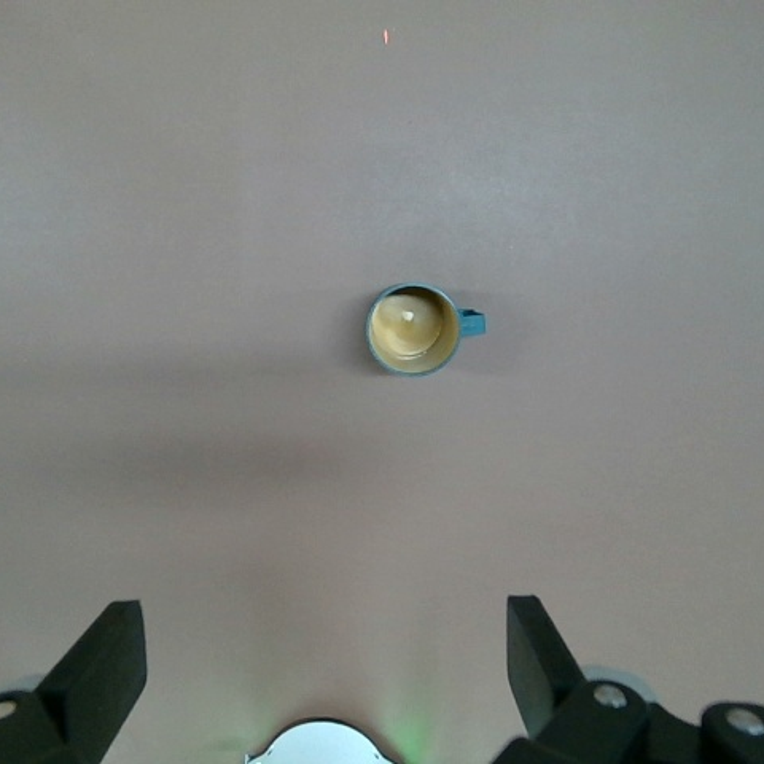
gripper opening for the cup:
0.095 m
